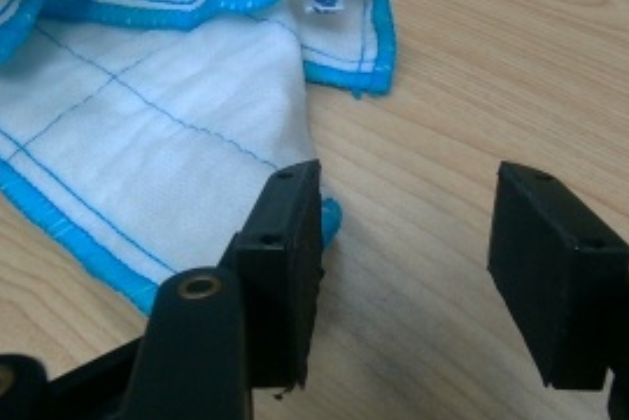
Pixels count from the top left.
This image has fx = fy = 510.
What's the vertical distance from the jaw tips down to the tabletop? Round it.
~3cm
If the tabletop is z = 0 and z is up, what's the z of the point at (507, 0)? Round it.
~0cm
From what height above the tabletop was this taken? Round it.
~12cm
